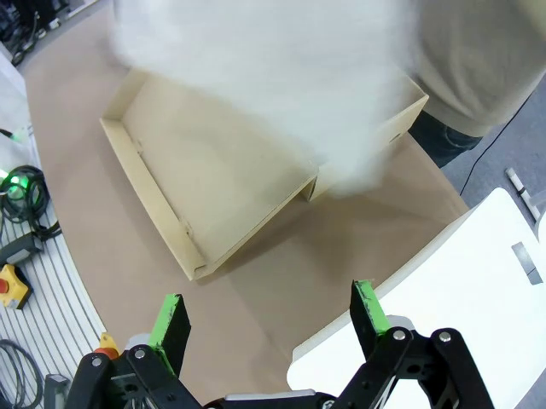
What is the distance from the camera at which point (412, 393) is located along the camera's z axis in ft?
1.190

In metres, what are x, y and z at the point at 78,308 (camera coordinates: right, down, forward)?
(-0.413, 0.206, 0.538)

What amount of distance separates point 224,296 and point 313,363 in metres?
0.187

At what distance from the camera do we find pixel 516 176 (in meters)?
1.366

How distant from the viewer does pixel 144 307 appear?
1.366ft

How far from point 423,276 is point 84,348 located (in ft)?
2.068

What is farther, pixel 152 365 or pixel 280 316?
pixel 280 316

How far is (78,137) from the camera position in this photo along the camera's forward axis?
0.505m

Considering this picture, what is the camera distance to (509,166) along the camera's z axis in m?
1.422

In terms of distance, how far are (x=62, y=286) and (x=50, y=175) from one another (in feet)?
0.813

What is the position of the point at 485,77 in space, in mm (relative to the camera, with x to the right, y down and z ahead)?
(357, -223, 397)

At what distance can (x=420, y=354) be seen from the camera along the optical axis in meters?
0.089

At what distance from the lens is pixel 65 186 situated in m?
0.476

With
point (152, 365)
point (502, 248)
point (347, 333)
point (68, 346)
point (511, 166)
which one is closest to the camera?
point (152, 365)

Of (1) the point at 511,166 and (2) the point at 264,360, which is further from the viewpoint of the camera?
(1) the point at 511,166

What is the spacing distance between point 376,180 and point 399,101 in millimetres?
129

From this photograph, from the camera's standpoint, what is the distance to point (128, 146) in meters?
0.479

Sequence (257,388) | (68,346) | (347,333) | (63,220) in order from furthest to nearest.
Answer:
(68,346) → (63,220) → (257,388) → (347,333)

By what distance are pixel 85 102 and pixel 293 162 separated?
1.576 feet

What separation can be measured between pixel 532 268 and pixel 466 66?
0.347 m

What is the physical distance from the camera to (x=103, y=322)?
0.408 m

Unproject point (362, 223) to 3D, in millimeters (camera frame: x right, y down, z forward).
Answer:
(133, 20, 450)
